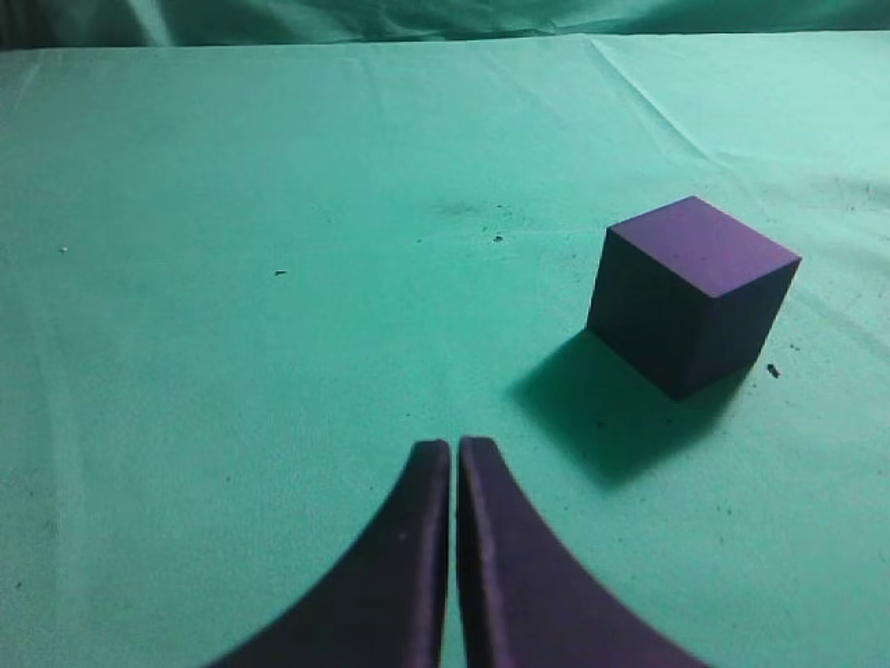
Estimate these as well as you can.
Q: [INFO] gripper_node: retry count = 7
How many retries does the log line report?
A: The log line reports 7 retries.
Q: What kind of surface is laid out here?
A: It is a smooth green surface that looks like a sheet or cloth, with a few creases and dark specks.
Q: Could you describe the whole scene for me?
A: A green, slightly creased surface fills most of the view, with small dark marks scattered over it. A dark purple cube sits toward the right and casts a shadow on the surface. Two dark, tapered gripper fingers point in from the bottom edge.
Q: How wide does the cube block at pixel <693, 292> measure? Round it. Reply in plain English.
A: About 8 centimetres across.
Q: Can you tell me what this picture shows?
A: It shows a dark purple cube on a green surface, with the dark tips of what looks like a gripper at the bottom edge.
